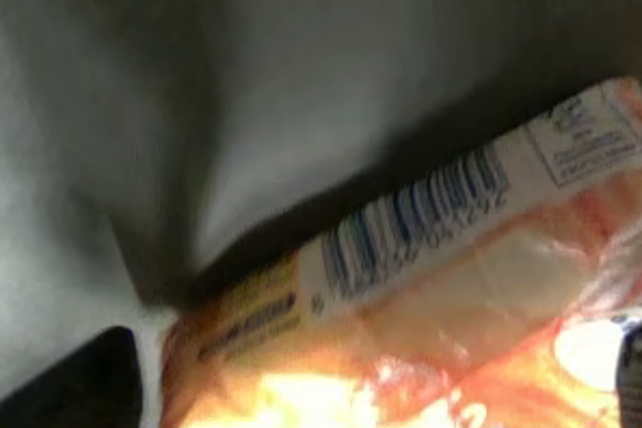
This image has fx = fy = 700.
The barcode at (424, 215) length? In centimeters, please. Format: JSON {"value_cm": 2.5}
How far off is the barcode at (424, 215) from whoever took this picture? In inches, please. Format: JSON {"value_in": 3.4}
